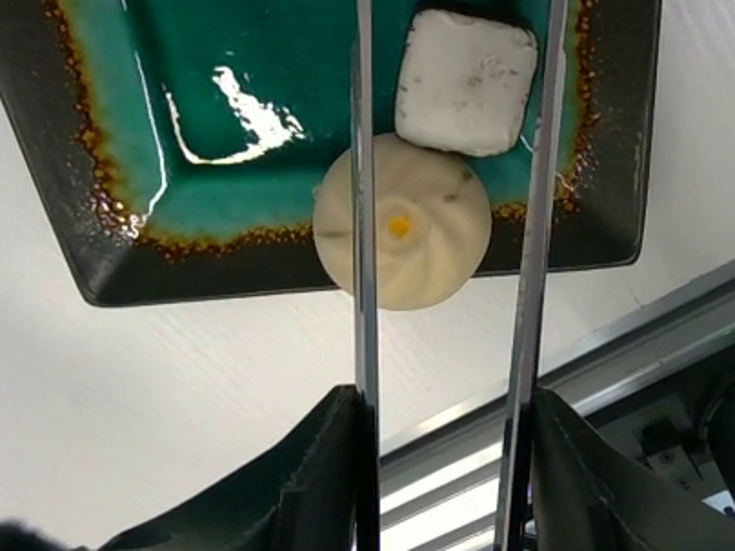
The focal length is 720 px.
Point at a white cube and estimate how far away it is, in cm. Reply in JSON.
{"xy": [468, 68], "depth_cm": 21.2}
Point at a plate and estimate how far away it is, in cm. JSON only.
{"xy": [161, 13], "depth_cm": 22.5}
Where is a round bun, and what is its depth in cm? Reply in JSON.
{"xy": [432, 199], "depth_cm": 22.2}
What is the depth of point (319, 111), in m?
0.242
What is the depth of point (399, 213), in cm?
22.0
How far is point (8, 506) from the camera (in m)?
0.354
